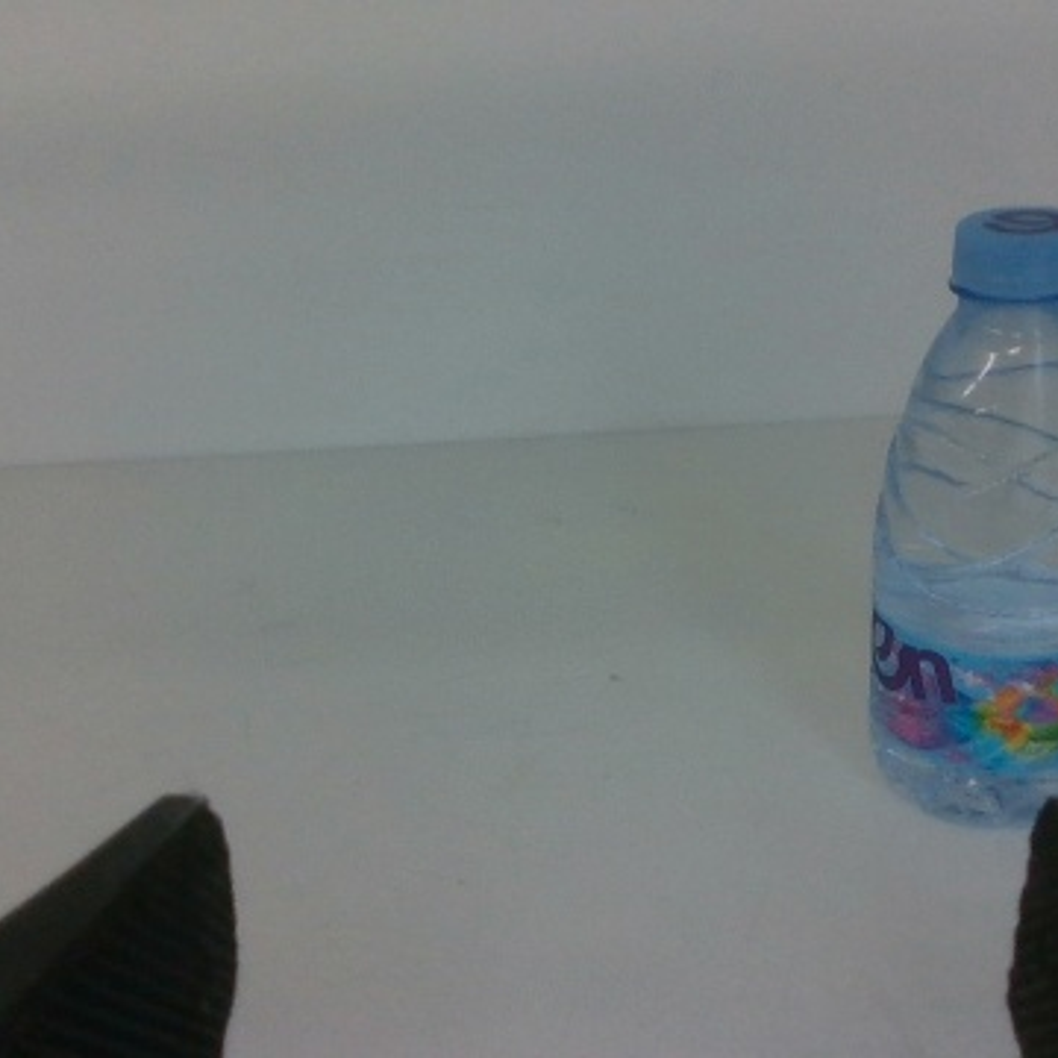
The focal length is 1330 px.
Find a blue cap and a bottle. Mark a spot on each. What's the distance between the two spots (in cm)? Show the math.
Blue cap: pixel (1024, 245), depth ≈ 31.3 cm
Bottle: pixel (1006, 504), depth ≈ 33.5 cm
Difference across the image ≈ 6.0 cm
Depth difference = 33.5 − 31.3 = 2.2 cm
Straight-line distance = √(difference across the image² + depth difference²) = √(6.0² + 2.2²) = 6.4 cm
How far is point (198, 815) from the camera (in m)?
0.110
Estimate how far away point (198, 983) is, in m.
0.108
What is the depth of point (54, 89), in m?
0.586
